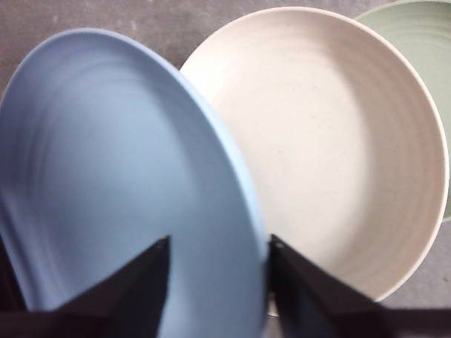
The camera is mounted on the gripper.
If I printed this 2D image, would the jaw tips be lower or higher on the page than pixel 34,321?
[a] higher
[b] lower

[a] higher

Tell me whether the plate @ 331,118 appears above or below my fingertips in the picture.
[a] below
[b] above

[b] above

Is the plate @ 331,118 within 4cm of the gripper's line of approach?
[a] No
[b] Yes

[a] No

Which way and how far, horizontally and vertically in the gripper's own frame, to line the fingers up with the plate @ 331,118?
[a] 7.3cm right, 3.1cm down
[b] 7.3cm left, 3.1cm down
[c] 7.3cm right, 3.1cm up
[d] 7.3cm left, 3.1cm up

[c] 7.3cm right, 3.1cm up

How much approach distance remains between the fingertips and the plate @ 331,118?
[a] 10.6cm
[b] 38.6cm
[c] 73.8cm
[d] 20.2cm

[a] 10.6cm

